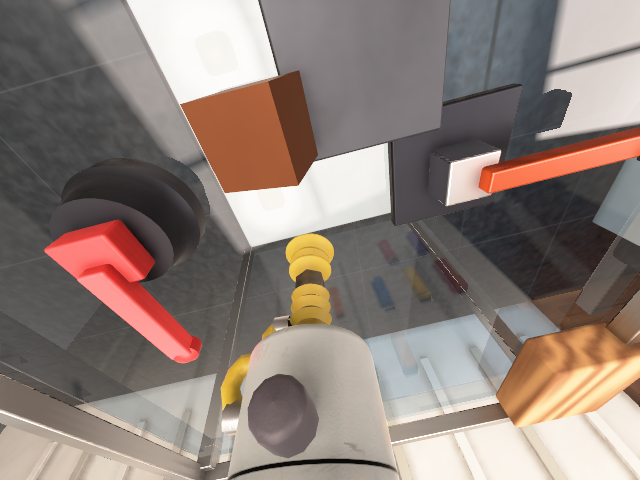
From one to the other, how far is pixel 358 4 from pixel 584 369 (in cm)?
50.8

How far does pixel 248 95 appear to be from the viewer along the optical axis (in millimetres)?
106

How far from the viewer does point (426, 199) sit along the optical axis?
20.1 cm

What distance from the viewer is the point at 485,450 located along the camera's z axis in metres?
1.28

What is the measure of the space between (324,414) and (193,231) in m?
0.17

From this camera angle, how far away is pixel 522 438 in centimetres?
128.7

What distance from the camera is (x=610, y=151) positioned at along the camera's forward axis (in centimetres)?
15.1

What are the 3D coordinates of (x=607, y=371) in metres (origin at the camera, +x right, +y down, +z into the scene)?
(0.411, 0.188, 0.344)

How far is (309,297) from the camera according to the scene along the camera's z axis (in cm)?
9.2

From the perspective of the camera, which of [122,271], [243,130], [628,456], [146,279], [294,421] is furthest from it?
[628,456]

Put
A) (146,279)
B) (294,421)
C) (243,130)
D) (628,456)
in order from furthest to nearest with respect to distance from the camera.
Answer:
1. (628,456)
2. (146,279)
3. (243,130)
4. (294,421)

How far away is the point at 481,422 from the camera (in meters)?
0.50

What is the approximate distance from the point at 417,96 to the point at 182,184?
172mm

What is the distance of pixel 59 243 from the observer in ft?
0.44

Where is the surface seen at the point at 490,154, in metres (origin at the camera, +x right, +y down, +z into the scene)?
(0.109, -0.055, 0.154)

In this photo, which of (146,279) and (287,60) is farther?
(146,279)

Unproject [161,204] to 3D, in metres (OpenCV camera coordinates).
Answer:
(-0.105, -0.023, 0.159)

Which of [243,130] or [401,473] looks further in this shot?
[401,473]

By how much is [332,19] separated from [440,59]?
0.07 meters

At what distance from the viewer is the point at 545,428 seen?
129.8cm

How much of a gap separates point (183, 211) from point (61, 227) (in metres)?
0.07

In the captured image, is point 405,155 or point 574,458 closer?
point 405,155

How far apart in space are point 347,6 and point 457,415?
69.4 centimetres
